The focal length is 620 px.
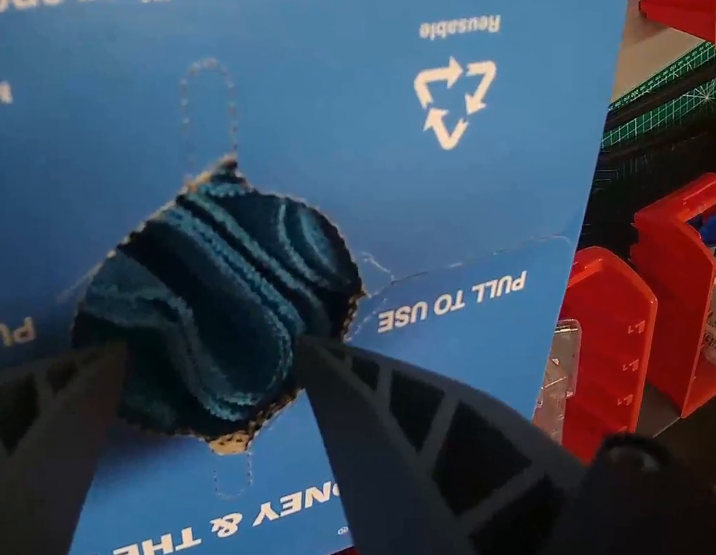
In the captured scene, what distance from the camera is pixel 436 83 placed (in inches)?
4.49

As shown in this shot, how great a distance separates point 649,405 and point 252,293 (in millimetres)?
462

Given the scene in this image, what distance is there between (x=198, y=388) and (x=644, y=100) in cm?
51.9

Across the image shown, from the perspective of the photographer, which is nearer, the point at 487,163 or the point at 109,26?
the point at 109,26

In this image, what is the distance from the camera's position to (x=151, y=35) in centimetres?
8.4

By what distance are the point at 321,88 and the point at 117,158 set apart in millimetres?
37

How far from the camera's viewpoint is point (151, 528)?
0.136 m

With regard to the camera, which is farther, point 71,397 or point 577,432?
point 577,432

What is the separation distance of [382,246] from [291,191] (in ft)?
0.082

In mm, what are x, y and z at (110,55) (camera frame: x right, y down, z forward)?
(-35, -32, 82)

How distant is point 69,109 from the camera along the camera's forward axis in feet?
0.273

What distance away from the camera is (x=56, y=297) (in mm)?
99

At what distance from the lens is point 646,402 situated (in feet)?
1.636

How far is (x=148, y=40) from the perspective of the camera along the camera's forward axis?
0.084 meters

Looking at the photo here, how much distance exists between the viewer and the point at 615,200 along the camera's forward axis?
575 millimetres

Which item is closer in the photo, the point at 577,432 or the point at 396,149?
the point at 396,149

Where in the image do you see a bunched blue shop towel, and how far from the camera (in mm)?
(225, 282), 108 mm

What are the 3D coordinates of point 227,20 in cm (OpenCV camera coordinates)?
(-1.9, -3.9, 8.9)
